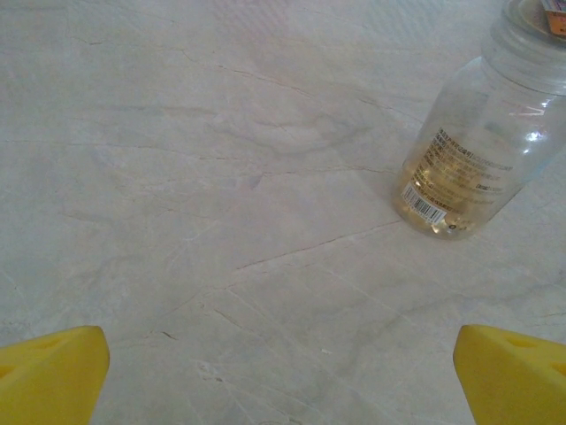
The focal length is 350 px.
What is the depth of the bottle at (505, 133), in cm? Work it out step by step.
Actual size ≈ 4.9 cm
Edge pixels: (442, 87), (547, 163)
Size in pixels = √((547 - 442)² + (163 - 87)²) = 130 px
Distance from the camera = focal length · actual size / size in pixels = 350 · 4.9 / 130 = 13.2 cm
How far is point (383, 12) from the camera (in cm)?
31.4
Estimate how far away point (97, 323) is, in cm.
14.1
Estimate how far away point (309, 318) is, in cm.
14.8
